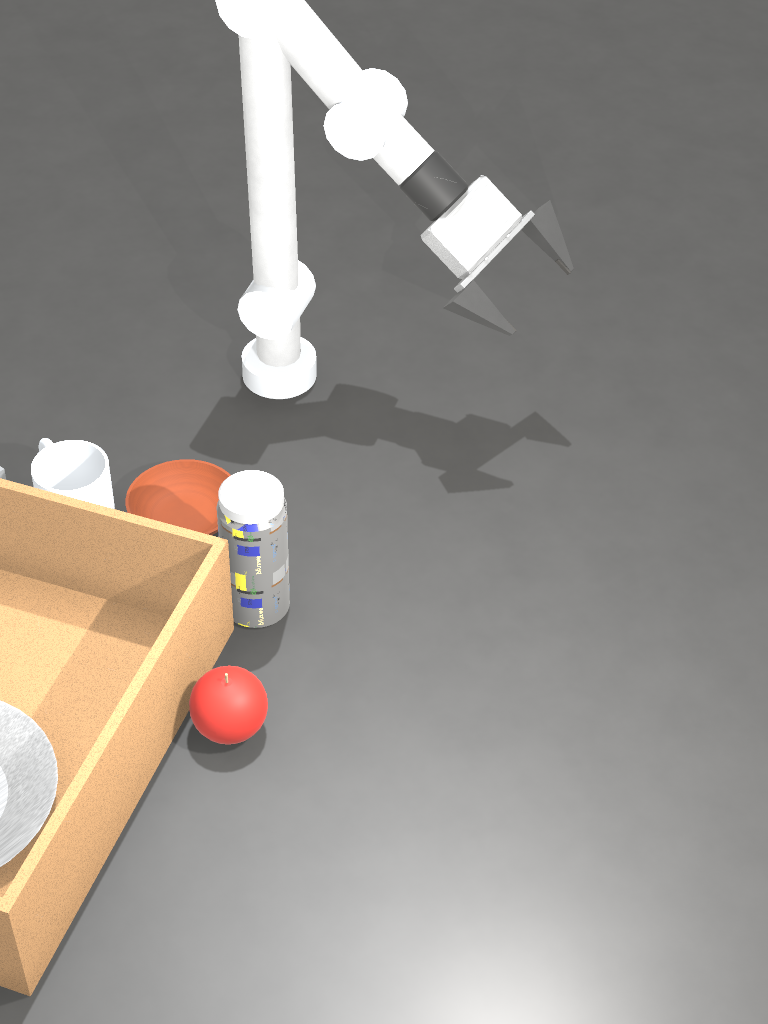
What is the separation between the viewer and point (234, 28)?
1450mm

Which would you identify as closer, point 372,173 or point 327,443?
point 327,443

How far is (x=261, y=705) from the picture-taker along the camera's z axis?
1.39 m

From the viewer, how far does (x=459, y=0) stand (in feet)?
7.88

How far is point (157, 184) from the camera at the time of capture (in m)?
2.04

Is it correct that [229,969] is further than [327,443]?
No

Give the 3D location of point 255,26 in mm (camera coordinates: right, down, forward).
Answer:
(-115, -436, 1441)

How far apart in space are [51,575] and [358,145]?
1.652 ft

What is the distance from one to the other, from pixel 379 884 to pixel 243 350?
667 millimetres

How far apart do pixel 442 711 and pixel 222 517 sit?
0.864ft

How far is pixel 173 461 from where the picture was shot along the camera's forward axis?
1.63m

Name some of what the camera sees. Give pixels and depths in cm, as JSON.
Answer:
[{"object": "jar", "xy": [255, 546], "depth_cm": 142.6}]

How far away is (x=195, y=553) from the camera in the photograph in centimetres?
143.6

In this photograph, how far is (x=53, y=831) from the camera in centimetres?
120.4

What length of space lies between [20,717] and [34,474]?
0.842 ft

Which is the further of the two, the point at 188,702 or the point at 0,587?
the point at 0,587

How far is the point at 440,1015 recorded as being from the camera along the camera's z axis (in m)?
1.23

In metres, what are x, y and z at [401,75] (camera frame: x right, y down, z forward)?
(0.024, -0.609, 2.241)
